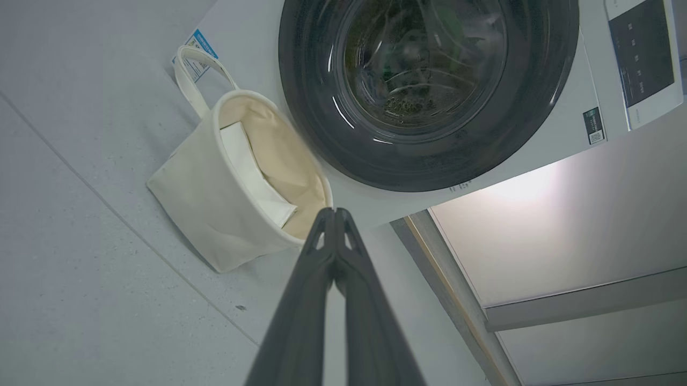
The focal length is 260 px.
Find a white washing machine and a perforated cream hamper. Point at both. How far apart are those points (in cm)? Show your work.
White washing machine: pixel (366, 76), depth ≈ 52.3 cm
Perforated cream hamper: pixel (196, 186), depth ≈ 41.3 cm
Offset across the image ≈ 35.5 cm
Depth offset = 52.3 − 41.3 = 11.0 cm
Distance = √(offset across the image² + depth offset²) = √(35.5² + 11.0²) = 37.2 cm
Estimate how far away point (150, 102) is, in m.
0.557
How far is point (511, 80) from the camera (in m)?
0.433
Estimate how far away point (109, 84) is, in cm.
49.9
